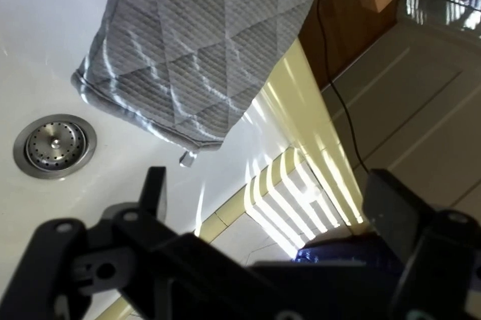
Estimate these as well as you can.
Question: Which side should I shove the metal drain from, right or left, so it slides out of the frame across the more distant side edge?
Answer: left

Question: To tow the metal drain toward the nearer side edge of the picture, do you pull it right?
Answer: no

